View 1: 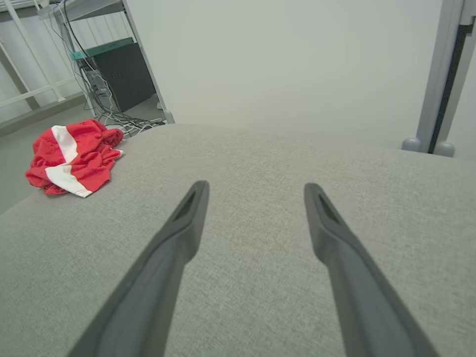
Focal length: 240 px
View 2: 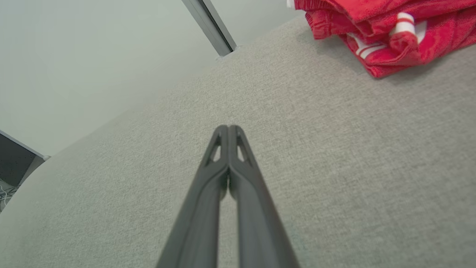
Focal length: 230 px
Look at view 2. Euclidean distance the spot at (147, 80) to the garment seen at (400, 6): 740 millimeters
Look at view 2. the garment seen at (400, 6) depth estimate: 168 millimeters
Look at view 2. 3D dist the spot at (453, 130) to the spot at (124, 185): 323 millimeters
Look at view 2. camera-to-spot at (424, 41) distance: 170 millimeters
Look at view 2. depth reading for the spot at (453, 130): 147 millimeters
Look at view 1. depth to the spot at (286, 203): 280 millimeters
